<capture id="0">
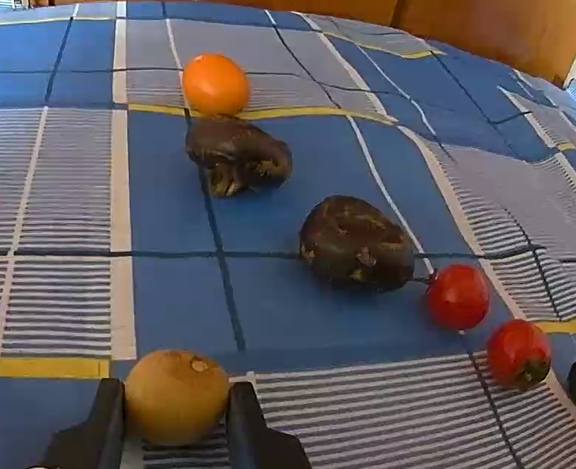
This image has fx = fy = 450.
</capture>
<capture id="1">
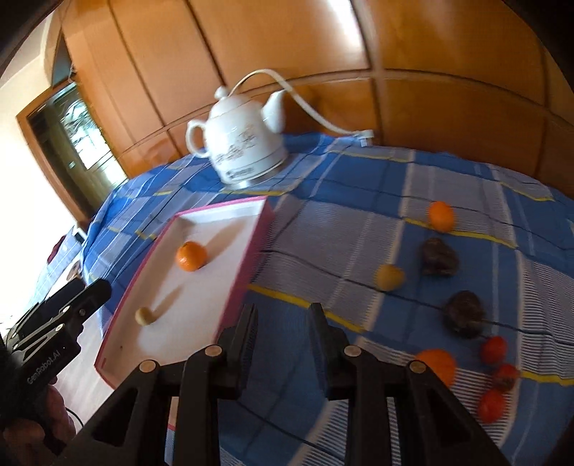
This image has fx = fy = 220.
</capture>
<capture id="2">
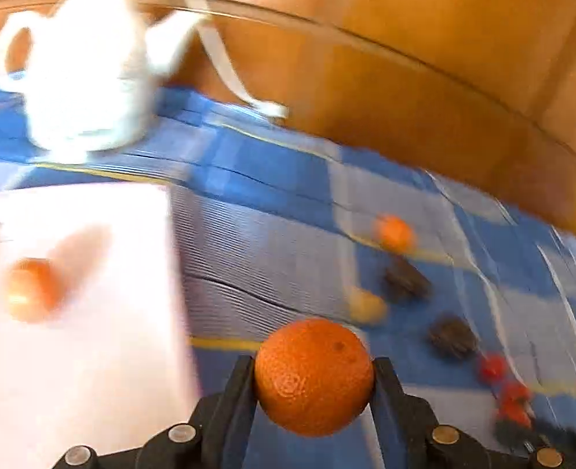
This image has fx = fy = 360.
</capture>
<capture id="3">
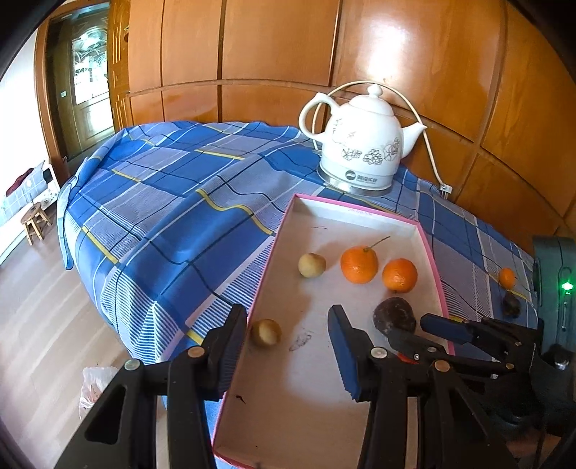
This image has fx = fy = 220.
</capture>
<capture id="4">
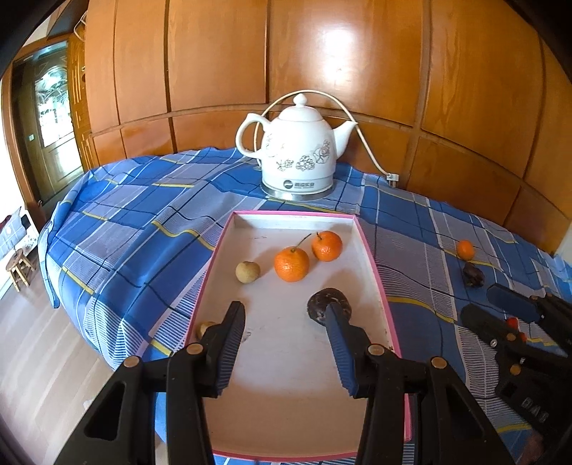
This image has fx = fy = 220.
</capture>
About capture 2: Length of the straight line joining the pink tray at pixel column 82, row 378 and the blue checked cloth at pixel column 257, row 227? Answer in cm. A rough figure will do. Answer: Roughly 20 cm.
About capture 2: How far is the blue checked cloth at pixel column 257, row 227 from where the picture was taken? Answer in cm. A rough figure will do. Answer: Roughly 32 cm.
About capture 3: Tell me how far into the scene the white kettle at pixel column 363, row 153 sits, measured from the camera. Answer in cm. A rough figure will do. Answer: Roughly 32 cm.
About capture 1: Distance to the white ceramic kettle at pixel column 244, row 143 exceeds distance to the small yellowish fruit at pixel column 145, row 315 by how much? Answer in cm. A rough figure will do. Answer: Roughly 11 cm.
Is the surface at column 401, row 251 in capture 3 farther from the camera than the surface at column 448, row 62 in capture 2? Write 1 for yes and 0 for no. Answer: 0
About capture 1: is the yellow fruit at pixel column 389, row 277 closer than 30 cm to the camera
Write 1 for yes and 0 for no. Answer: 1
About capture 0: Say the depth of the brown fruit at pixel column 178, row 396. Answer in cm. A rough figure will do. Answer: Roughly 10 cm.
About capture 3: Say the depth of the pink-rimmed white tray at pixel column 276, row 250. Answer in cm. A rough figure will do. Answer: Roughly 23 cm.
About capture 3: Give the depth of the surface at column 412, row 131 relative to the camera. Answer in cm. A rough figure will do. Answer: Roughly 31 cm.
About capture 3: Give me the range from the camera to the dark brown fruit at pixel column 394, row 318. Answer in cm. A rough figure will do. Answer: Roughly 17 cm.
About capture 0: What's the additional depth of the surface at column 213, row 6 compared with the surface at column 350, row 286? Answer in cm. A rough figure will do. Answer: Roughly 21 cm.
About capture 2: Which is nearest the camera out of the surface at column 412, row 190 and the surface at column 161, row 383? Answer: The surface at column 161, row 383.
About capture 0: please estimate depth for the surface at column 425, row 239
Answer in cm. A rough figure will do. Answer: Roughly 21 cm.
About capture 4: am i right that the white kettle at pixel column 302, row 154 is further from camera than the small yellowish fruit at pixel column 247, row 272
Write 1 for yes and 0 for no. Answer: 1
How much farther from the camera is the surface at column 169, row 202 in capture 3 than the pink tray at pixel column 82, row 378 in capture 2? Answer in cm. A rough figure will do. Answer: 14 cm.
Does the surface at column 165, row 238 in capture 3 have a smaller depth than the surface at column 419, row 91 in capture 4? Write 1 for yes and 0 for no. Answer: 1
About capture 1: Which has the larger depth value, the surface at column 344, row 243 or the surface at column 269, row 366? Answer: The surface at column 344, row 243.
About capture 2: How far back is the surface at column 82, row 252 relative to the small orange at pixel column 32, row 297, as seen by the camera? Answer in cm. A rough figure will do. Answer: Roughly 7 cm.
